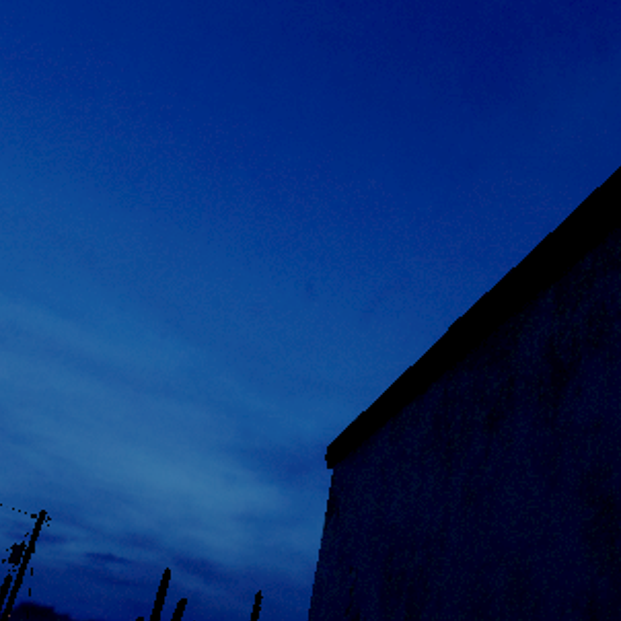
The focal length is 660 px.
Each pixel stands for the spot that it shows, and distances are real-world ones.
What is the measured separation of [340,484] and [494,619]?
3.66 metres

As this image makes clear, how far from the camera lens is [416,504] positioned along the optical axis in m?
4.65

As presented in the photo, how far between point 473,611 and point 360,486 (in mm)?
2712

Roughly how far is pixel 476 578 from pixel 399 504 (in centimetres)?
150

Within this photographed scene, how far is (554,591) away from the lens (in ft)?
9.08

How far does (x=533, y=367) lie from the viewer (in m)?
3.63

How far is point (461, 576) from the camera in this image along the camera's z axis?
366cm

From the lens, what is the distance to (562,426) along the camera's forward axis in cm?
314

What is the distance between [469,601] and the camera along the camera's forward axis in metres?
3.47

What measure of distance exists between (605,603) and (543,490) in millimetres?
759

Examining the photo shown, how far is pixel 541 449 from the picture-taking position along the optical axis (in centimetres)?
326

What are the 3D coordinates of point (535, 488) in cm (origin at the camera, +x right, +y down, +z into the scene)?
(118, 93, 320)

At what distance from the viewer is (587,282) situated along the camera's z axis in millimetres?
3359

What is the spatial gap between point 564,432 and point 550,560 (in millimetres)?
637

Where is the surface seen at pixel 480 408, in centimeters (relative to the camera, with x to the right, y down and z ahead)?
(113, 65, 414)

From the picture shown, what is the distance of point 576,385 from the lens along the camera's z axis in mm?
3136

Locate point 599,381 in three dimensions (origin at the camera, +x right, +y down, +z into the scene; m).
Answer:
(1.40, 0.34, 2.96)

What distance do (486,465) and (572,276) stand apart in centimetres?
124
